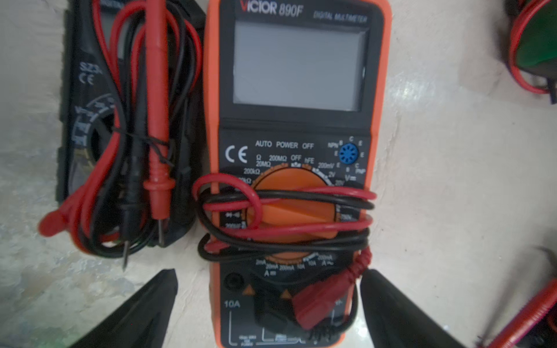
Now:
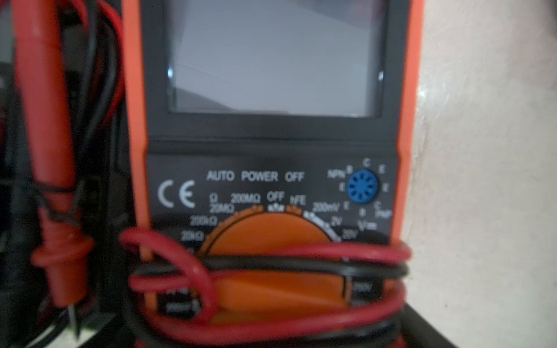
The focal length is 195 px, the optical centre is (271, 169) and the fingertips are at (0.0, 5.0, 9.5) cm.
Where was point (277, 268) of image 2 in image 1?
[296, 197]
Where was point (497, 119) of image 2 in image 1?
[449, 116]
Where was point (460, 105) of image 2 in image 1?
[423, 104]
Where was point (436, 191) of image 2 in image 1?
[403, 166]
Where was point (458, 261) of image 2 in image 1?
[416, 218]
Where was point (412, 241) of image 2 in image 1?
[384, 201]
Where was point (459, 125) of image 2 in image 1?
[422, 118]
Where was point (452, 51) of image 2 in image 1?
[420, 64]
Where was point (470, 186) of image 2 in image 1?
[427, 163]
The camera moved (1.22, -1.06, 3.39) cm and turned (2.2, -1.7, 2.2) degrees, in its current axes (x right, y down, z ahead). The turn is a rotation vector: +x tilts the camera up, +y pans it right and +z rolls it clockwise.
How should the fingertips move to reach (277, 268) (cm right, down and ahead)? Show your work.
Same point in image 1: (296, 197)
Lens distortion: small
Corrected for the turn = (296, 197) rotated by (-2.2, 1.7, -2.2) degrees = (303, 204)
Disparity in y = 204 − 268 = -64 px
Pixels from centre = 204 − 169 = 35 px
Depth = (focal length × move down − pixels from centre × move ahead) / disparity = (195 × (-1.06) − 35 × 3.39) / (-64) = (-206.7 − 118.65) / (-64) = -325.35 / (-64) = 5.1 cm
Right of the camera ≈ 0.2 cm
Down from the camera ≈ 2.4 cm
From the fingertips = (right, down, depth) − fingertips = (0.2, 2.4, 5.1) − (0.0, 5.0, 9.5) = (0.2, -2.6, -4.4) cm
Between the fingers? no
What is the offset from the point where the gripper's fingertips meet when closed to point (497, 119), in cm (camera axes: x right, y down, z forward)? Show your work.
Same point in image 1: (449, 116)
Lens distortion: small
Corrected for the turn = (449, 116) rotated by (-2.2, 1.7, -2.2) degrees = (456, 116)
Disparity in x = 456 − 497 = -41 px
Pixels from centre = 456 − 271 = 185 px
Depth = (focal length × move right − pixels from centre × move ahead) / disparity = (195 × 1.22 − 185 × 3.39) / (-41) = (237.9 − 627.15) / (-41) = -389.25 / (-41) = 9.5 cm
Right of the camera ≈ 11.1 cm
Down from the camera ≈ -2.3 cm
From the fingertips = (right, down, depth) − fingertips = (11.1, -2.3, 9.5) − (0.0, 5.0, 9.5) = (11.1, -7.3, 0.0) cm
Between the fingers? no
